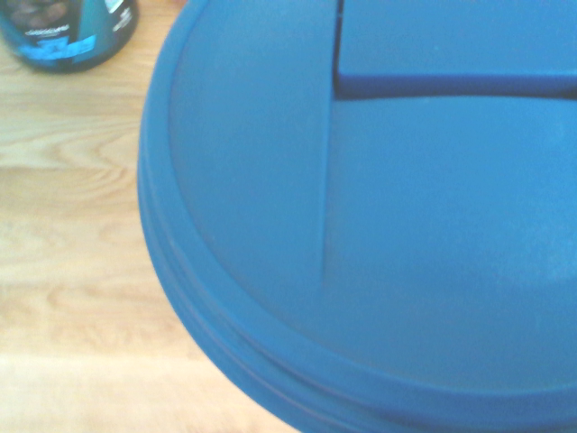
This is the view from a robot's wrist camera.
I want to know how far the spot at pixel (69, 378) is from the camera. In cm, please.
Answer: 37.7 centimeters
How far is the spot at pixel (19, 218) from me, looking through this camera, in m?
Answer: 0.440 meters
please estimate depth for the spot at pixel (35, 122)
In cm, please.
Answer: 48.8 centimeters
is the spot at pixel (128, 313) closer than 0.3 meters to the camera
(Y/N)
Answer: N
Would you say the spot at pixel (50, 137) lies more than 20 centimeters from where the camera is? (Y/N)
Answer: Y
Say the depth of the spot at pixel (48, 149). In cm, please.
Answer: 47.3 centimeters
